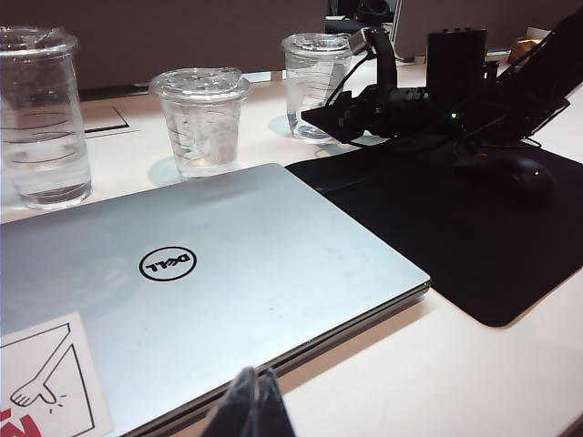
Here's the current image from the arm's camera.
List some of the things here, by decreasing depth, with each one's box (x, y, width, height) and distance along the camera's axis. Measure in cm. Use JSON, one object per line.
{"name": "clear plastic cup", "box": [281, 33, 71, 110], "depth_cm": 50.8}
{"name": "black computer mouse", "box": [455, 152, 102, 47], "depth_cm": 45.0}
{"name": "clear plastic cup", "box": [149, 67, 101, 111], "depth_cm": 37.9}
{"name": "black mouse pad", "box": [288, 147, 295, 180], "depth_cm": 36.9}
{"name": "clear plastic cup", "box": [0, 26, 91, 183], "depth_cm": 36.5}
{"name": "silver laptop", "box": [2, 164, 428, 271], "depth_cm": 28.3}

